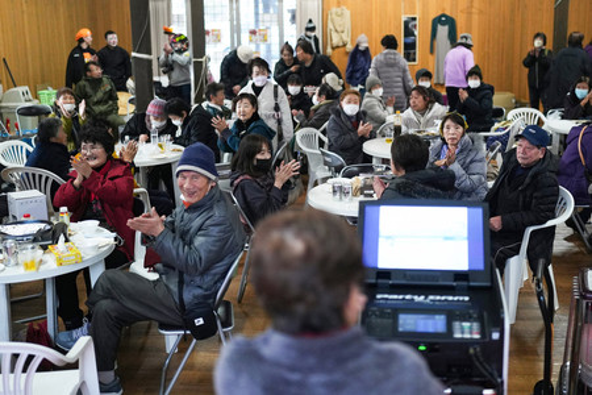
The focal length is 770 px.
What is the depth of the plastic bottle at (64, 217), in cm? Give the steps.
Edges: (65, 206), (65, 224)
Actual span ≈ 10.2 cm
Span in pixels = 224 − 206 = 18 px
Depth = focal length × actual span ÷ span in pixels = 770 × 10.2 ÷ 18 = 436.3 cm
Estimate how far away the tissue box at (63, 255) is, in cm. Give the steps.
Edges: (48, 247), (82, 261)
Actual span ≈ 18.3 cm
Span in pixels = √((82 − 48)² + (261 − 247)²) = 37 px
Depth = focal length × actual span ÷ span in pixels = 770 × 18.3 ÷ 37 = 380.8 cm
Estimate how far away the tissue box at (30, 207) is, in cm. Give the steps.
Edges: (7, 205), (47, 205)
Actual span ≈ 23.1 cm
Span in pixels = 47 − 7 = 40 px
Depth = focal length × actual span ÷ span in pixels = 770 × 23.1 ÷ 40 = 444.7 cm
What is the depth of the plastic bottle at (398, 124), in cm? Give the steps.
Edges: (397, 110), (397, 136)
Actual span ≈ 26.5 cm
Span in pixels = 136 − 110 = 26 px
Depth = focal length × actual span ÷ span in pixels = 770 × 26.5 ÷ 26 = 784.8 cm
